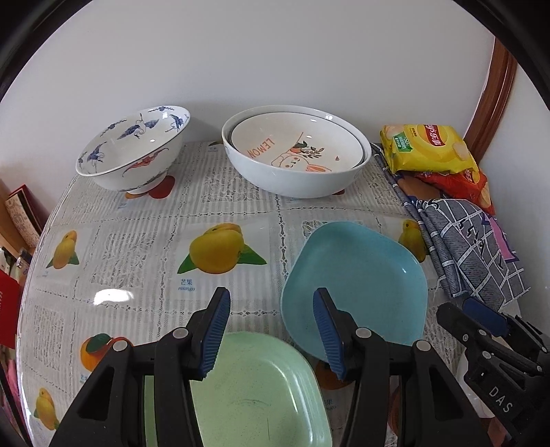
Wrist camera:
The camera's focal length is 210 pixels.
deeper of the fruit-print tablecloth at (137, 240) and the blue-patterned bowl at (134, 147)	The blue-patterned bowl
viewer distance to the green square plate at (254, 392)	13cm
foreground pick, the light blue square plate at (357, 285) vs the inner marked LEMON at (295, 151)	The light blue square plate
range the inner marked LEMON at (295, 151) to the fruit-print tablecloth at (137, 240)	26cm
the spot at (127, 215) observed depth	24cm
